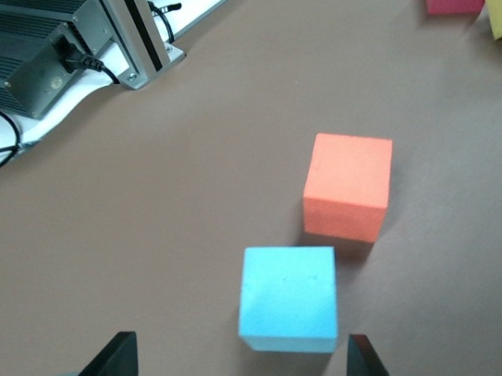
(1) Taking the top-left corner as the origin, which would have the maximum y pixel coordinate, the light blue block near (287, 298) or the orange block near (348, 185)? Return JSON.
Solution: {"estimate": "the light blue block"}
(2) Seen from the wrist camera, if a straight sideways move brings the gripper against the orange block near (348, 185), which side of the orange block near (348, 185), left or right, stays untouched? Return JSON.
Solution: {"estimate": "right"}
